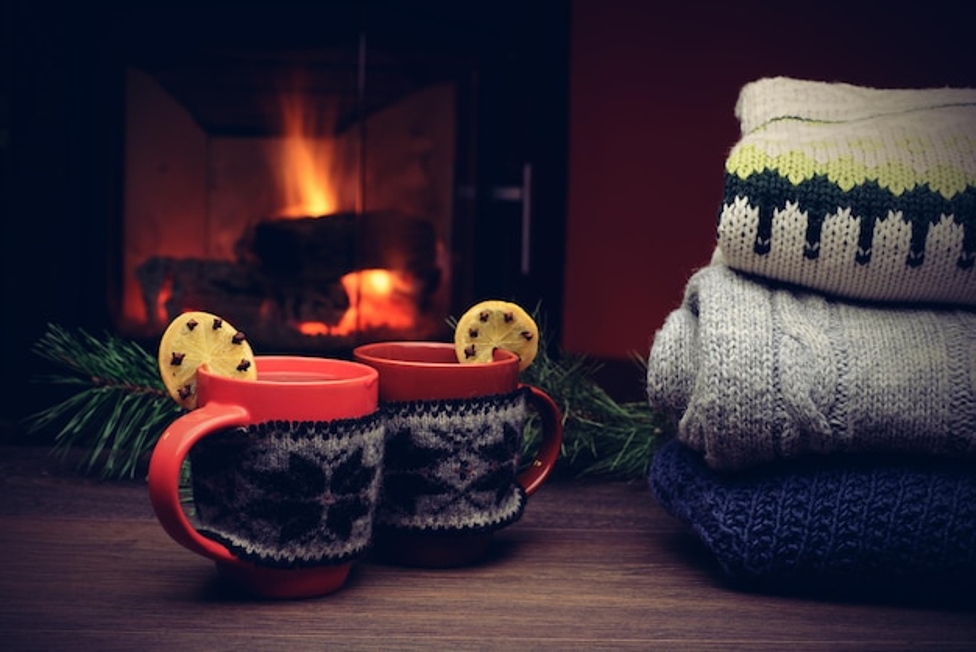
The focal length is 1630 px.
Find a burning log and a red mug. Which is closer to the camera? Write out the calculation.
Burning log: pixel (295, 270), depth: about 149.3 cm
Red mug: pixel (276, 474), depth: about 86.7 cm
Depths: 86.7 < 149.3
Closer to the camera: red mug
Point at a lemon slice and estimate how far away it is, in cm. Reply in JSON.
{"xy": [198, 351], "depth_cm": 90.5}
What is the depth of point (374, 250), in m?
1.489
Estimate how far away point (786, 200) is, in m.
0.923
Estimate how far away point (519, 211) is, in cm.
142.9
